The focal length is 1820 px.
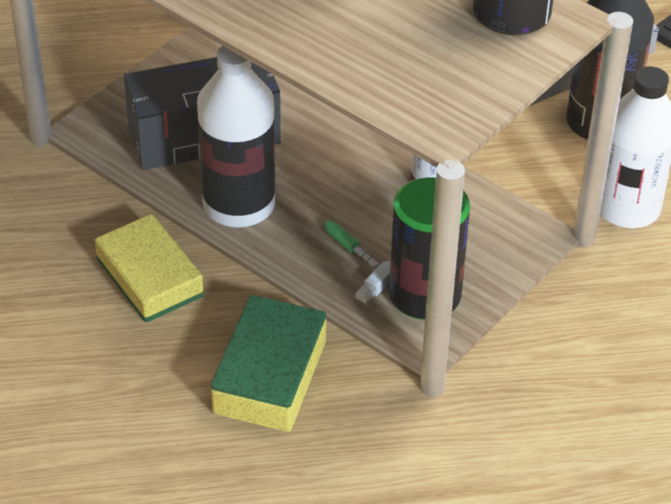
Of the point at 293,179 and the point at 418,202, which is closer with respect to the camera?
the point at 418,202

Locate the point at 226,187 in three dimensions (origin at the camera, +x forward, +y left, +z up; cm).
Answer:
(167.4, 10.0, 5.9)

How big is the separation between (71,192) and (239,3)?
316mm

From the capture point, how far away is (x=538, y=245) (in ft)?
5.579

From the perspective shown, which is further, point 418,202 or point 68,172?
point 68,172

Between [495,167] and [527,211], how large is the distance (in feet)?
0.232

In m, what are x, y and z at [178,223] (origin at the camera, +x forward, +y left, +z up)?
(1.717, 0.148, 0.027)

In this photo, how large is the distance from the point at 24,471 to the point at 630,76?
686 mm

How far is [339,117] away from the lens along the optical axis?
5.963 feet

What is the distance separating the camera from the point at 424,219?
61.06 inches

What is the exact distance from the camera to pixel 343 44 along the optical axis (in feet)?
4.908

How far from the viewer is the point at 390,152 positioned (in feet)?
5.852

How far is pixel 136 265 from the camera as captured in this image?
5.396 ft

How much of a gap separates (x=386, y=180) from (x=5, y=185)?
367 millimetres

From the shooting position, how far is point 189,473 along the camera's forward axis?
152.3 centimetres

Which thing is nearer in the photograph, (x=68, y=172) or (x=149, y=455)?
(x=149, y=455)

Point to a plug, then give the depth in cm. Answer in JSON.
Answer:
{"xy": [348, 242], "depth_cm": 168.3}

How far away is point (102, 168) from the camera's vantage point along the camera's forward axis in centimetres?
176.2
